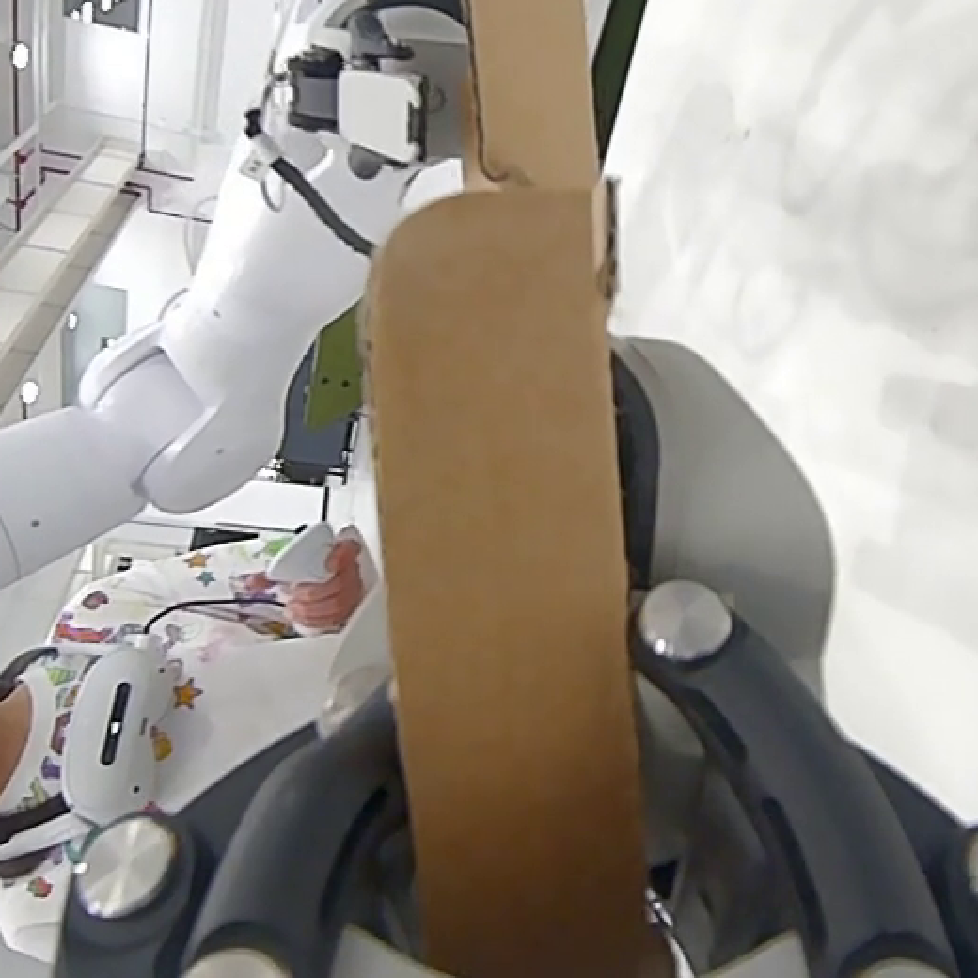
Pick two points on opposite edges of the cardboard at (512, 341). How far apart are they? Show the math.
Actual size ≈ 2.1 cm
Opposite edges: (368, 352), (606, 335)
Size in the image = √((606 - 368)² + (352 - 335)²) = 239 px
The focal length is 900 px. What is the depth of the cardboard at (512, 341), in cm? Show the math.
Depth = focal length × actual size / size in the image = 900 × 2.1 / 239 = 7.9 cm
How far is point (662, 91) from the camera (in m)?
0.559
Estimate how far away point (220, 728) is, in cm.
86.0
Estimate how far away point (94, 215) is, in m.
6.091
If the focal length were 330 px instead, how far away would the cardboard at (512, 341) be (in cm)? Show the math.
Depth = focal length × actual size / size in the image = 330 × 2.1 / 239 = 2.9 cm
